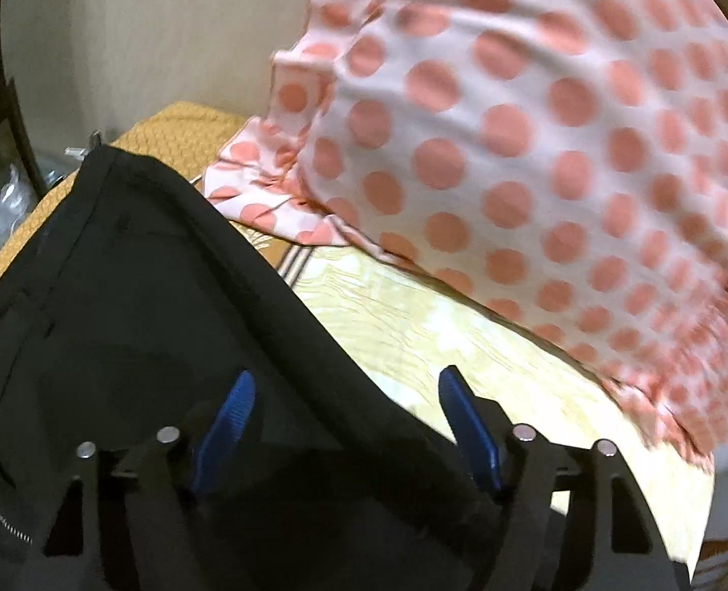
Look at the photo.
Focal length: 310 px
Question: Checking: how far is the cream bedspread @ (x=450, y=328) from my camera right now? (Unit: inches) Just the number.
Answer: 8.0

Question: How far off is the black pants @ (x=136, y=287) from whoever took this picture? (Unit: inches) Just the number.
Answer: 5.4

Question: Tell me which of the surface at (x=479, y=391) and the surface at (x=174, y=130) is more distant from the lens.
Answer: surface at (x=174, y=130)

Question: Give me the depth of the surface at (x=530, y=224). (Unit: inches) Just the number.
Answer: 6.1

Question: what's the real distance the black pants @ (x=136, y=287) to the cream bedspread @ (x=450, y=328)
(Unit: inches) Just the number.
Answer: 7.7

